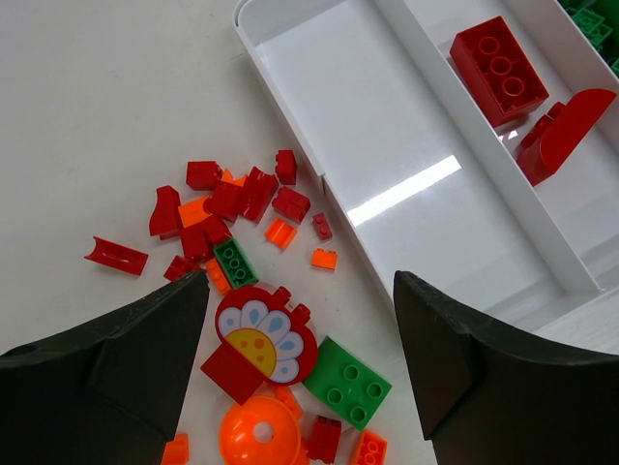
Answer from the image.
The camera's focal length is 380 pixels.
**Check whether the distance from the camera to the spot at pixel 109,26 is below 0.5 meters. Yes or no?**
yes

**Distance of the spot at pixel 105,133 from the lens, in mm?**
around 282 millimeters

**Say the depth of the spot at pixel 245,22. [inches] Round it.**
around 10 inches

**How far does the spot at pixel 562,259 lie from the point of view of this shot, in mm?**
around 219 millimeters

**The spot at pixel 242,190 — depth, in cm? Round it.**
around 25 centimeters

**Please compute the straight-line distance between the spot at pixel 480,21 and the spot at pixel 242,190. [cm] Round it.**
around 21 centimeters

